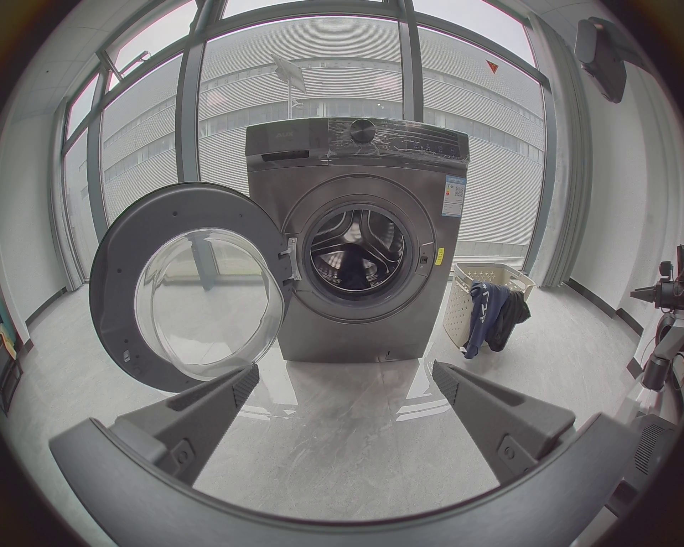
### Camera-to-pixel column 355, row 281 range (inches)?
26.1 in, roughly.

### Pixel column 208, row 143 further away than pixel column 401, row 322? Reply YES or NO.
YES

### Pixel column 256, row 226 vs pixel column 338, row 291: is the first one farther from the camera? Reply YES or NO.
NO

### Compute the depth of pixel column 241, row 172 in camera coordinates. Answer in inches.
Approximately 41.9 in.

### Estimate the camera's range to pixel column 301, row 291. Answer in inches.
It's roughly 22.7 in from the lens.

